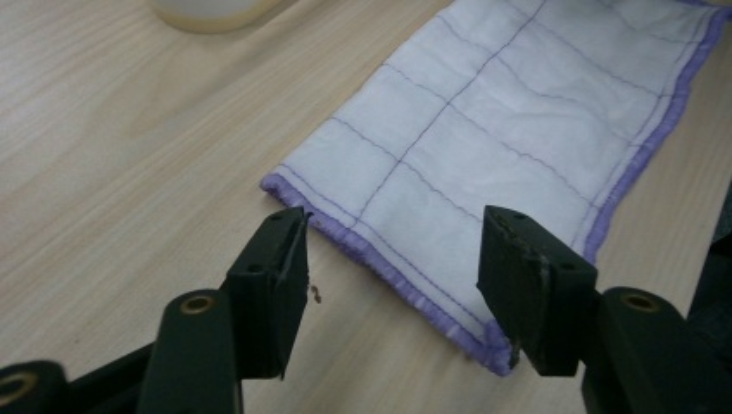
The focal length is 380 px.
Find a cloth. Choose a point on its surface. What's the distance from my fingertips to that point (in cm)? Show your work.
Where the fingertips would meet: pixel (397, 232), depth ≈ 11.4 cm
Cloth: pixel (482, 156), depth ≈ 18.3 cm
Forward = object depth − fingertip depth = 18.3 − 11.4 = 6.9 cm
Right of the fingertips ≈ 4.7 cm
Down from the fingertips ≈ -3.2 cm
Total distance = √(forward² + right² + down²) = √(6.9² + 4.7² + (-3.2)²) = 8.9 cm
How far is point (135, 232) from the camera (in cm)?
15.1
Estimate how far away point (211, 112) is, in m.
0.18
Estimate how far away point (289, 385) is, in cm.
13.2
